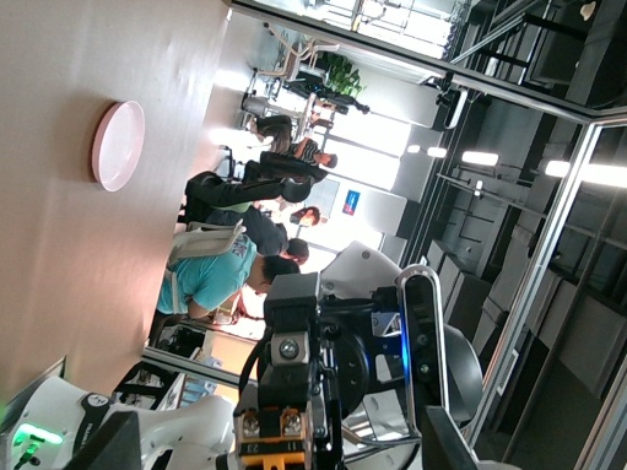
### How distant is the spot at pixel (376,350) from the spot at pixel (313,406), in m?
around 0.083 m

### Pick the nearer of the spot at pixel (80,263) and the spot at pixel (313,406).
the spot at pixel (313,406)

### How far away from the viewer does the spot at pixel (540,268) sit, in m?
around 1.600 m

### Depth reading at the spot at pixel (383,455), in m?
around 0.390 m

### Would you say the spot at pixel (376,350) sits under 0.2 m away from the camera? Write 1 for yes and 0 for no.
0

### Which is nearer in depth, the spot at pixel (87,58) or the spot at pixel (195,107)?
the spot at pixel (87,58)

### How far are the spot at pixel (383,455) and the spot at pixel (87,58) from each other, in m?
around 0.728 m

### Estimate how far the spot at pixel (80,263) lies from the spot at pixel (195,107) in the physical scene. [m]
around 0.638 m

